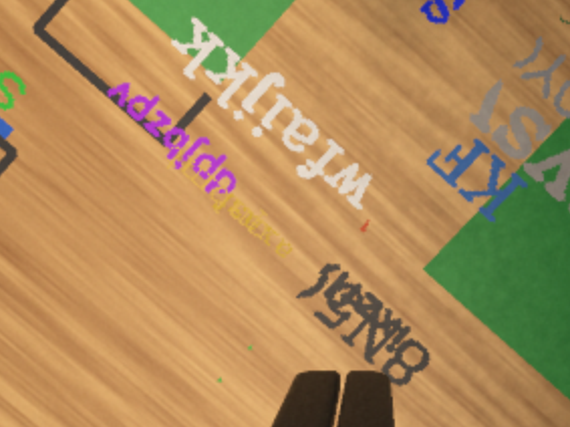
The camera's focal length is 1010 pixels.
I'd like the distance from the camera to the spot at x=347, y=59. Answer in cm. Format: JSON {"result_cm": 23.2}
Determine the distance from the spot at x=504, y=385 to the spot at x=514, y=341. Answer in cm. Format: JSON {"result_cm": 1.2}
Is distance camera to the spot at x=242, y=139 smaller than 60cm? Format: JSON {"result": true}
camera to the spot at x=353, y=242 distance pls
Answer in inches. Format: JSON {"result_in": 9.6}
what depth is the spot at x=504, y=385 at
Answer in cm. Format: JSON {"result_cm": 24.7}
